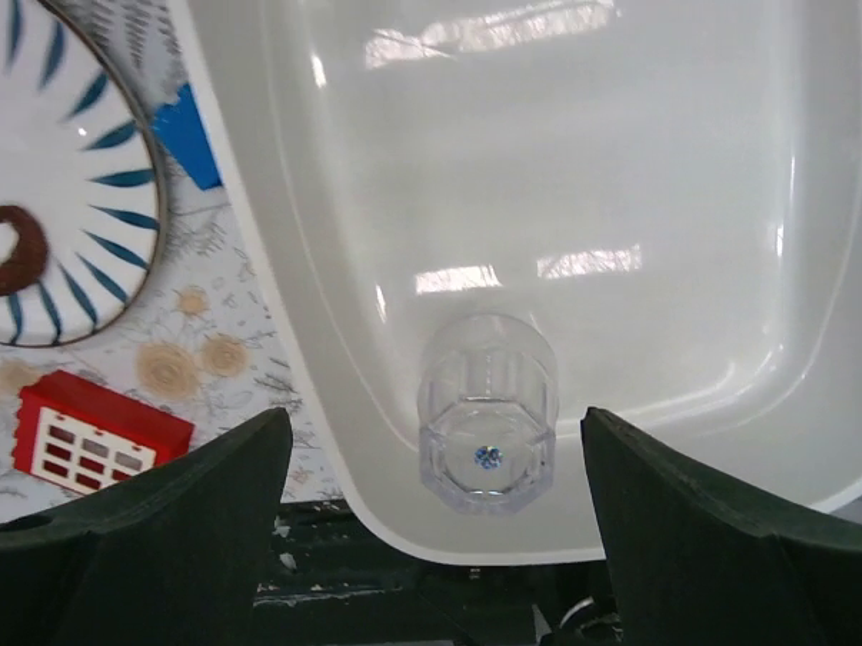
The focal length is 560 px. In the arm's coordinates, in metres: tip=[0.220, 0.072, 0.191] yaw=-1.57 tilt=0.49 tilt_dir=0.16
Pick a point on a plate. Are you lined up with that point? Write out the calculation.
Plate: pixel (73, 189)
Going straight down, the gripper lands at: (466, 262)
Gap right in the image ≈ -0.222 m
Gap up in the image ≈ 0.039 m
Image right, in the arm's axes = (cos(yaw), sin(yaw)) = (cos(-1.57), sin(-1.57)) = (0.001, -1.000)
Image up, in the arm's axes = (-sin(yaw), cos(yaw)) = (1.000, 0.001)
Move = gap right × image right + gap up × image up = -0.222 × (0.001, -1.000) + 0.039 × (1.000, 0.001) = (0.039, 0.222) m
Target = tip + move = (0.220, 0.072) + (0.039, 0.222) = (0.259, 0.294) m
Distance to move = √(0.039² + 0.222²) = 0.225 m
Lined up (within 0.02 m)? 0.225 ≥ 0.02, so no
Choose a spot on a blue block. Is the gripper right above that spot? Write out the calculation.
Blue block: pixel (177, 129)
Going straight down, the gripper lands at: (466, 262)
Gap right in the image ≈ -0.140 m
Gap up in the image ≈ 0.070 m
Image right, in the arm's axes = (cos(yaw), sin(yaw)) = (cos(-1.57), sin(-1.57)) = (0.001, -1.000)
Image up, in the arm's axes = (-sin(yaw), cos(yaw)) = (1.000, 0.001)
Move = gap right × image right + gap up × image up = -0.140 × (0.001, -1.000) + 0.070 × (1.000, 0.001) = (0.070, 0.140) m
Target = tip + move = (0.220, 0.072) + (0.070, 0.140) = (0.290, 0.212) m
Distance to move = √(0.070² + 0.140²) = 0.157 m
Lined up (within 0.02 m)? 0.157 ≥ 0.02, so no
